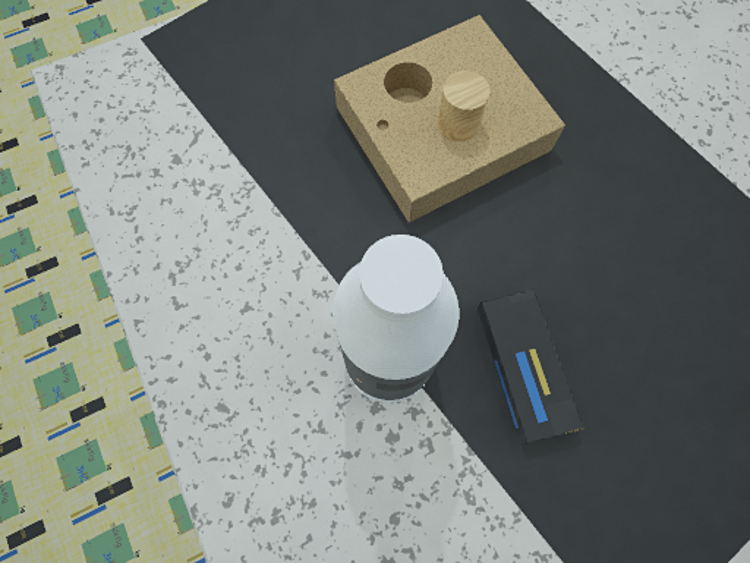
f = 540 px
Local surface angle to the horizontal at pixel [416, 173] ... 0 deg
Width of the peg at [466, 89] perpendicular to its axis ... 29 mm
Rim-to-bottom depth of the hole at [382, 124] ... 5 mm
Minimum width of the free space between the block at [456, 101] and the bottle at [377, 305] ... 69 mm
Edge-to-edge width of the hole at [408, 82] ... 34 mm
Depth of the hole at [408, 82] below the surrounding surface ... 28 mm
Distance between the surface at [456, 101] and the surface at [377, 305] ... 192 mm
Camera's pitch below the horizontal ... 71 deg
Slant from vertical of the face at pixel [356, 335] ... 25 deg
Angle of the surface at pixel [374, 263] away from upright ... 90 deg
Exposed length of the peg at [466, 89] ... 35 mm
